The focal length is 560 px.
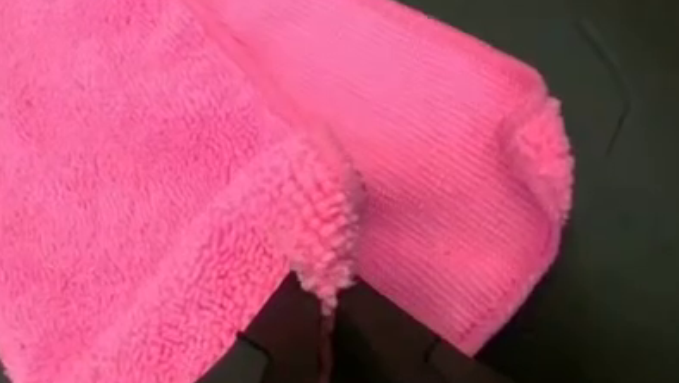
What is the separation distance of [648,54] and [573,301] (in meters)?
0.066

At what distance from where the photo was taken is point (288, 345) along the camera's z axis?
0.233 feet

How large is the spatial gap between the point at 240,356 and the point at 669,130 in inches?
5.10

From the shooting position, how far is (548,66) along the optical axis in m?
0.161

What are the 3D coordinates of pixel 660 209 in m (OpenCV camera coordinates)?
(0.078, 0.004, 0.147)

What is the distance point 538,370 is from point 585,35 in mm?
89

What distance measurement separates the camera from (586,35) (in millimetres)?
160

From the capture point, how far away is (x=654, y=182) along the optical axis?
0.149 meters

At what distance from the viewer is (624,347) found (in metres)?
0.144

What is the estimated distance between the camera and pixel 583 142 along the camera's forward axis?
15.5 centimetres

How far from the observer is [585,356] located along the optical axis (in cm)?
14.5

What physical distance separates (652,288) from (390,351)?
100mm

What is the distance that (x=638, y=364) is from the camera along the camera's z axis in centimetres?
14.2

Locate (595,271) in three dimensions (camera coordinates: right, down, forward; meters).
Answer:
(0.063, 0.020, 0.149)

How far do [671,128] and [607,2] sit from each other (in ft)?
0.124

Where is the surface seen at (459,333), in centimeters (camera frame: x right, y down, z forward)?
(2.9, 3.6, 14.5)

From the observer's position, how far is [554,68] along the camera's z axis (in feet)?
0.526
